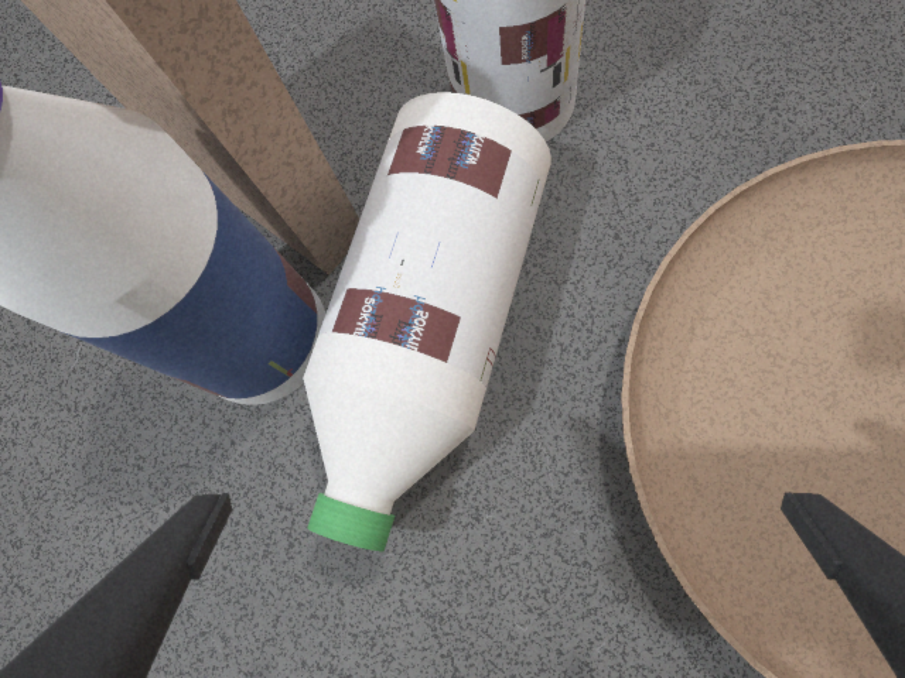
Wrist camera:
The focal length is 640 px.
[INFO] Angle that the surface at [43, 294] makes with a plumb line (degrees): 29 deg
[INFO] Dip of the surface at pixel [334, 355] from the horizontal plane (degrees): 29 deg
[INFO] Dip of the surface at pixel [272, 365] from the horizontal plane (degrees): 90 deg
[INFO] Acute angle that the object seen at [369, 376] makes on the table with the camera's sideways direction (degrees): 73 deg
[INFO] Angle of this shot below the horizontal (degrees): 72 deg
